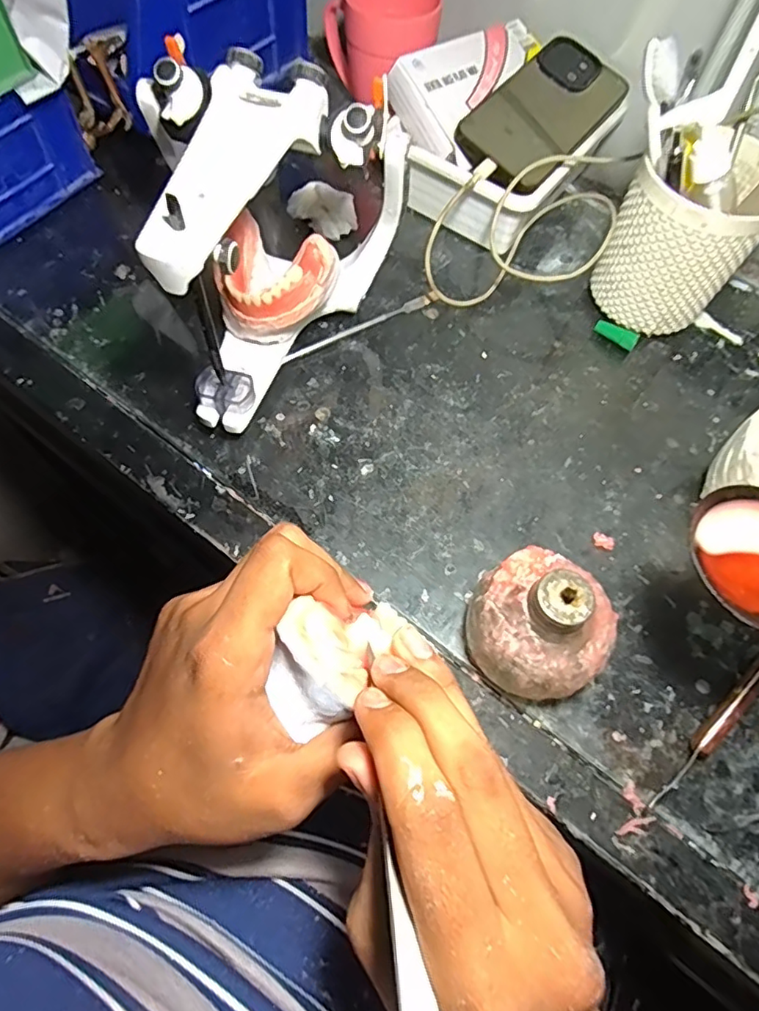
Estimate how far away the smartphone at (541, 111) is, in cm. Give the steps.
Edges: (473, 166), (597, 56)
Real span across the line of sight: about 13.4 cm
Span in pixels = sqrt((597 - 473)^2 + (166 - 56)^2) = 166 px
Focal length: about 560 px
Distance = focal length * real span / span in pixels = 560 * 13.4 / 166 = 45.2 cm
